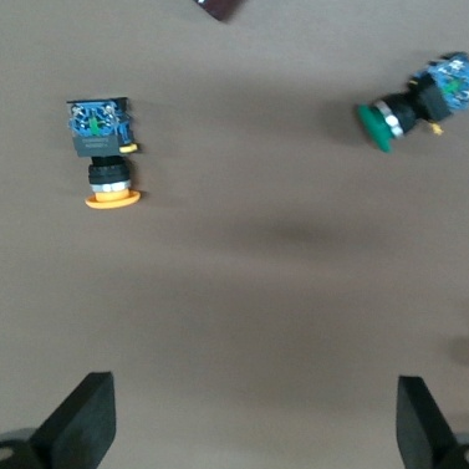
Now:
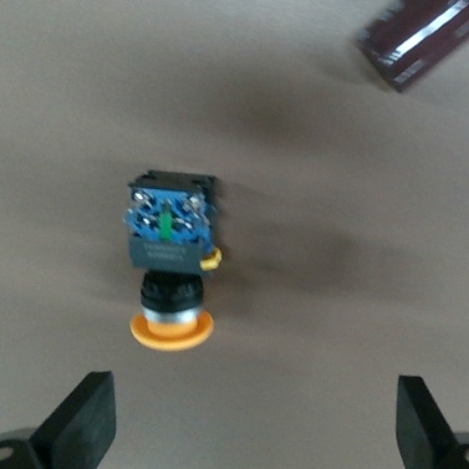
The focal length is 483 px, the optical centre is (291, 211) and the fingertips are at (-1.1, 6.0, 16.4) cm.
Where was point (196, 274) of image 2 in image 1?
[118, 156]
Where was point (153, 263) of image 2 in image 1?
[90, 151]
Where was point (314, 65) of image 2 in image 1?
[172, 13]
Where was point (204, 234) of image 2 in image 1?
[119, 129]
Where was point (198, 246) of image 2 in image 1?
[115, 136]
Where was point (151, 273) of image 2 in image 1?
[92, 162]
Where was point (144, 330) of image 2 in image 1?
[94, 200]
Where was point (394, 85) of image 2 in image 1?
[216, 17]
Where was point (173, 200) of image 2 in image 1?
[95, 108]
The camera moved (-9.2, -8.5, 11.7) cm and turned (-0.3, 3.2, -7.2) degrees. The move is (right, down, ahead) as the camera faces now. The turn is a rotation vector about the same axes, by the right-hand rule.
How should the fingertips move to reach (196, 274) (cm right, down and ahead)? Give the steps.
In image 1: (118, 156)
Lens distortion: small
Without the rotation = (118, 156) rotated by (0.3, -3.2, 7.2) degrees = (96, 129)
Parallax in y = 129 − 274 = -145 px
Pixels from centre = 129 − 211 = -82 px
Depth = (focal length × move down − pixels from centre × move ahead) / parallax = (483 × (-8.5) − (-82) × 11.7) / (-145) = (-4105.5 − (-959.4)) / (-145) = -3146.1 / (-145) = 21.7 cm
Right of the camera = (x − centre x) × depth / focal length = (196 − 291) × 21.7 / 483 = -4.3 cm
Down from the camera = (y − centre y) × depth / focal length = (274 − 211) × 21.7 / 483 = 2.8 cm
Offset = (right, down, depth) − fingertips = (-4.3, 2.8, 21.7) − (-1.1, 6.0, 16.4) = (-3.2, -3.2, 5.3) cm
Is that point where the fingertips would close? no
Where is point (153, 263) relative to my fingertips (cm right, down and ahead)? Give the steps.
In image 1: (90, 151)
Lens distortion: small
Without the rotation = (90, 151) rotated by (0.3, -3.2, 7.2) degrees = (67, 120)
Parallax in y = 120 − 263 = -143 px
Pixels from centre = 120 − 211 = -91 px
Depth = (focal length × move down − pixels from centre × move ahead) / parallax = (483 × (-8.5) − (-91) × 11.7) / (-143) = (-4105.5 − (-1064.7)) / (-143) = -3040.8 / (-143) = 21.3 cm
Right of the camera = (x − centre x) × depth / focal length = (153 − 291) × 21.3 / 483 = -6.1 cm
Down from the camera = (y − centre y) × depth / focal length = (263 − 211) × 21.3 / 483 = 2.3 cm
Offset = (right, down, depth) − fingertips = (-6.1, 2.3, 21.3) − (-1.1, 6.0, 16.4) = (-5.0, -3.7, 4.9) cm
Is that point where the fingertips would close? no
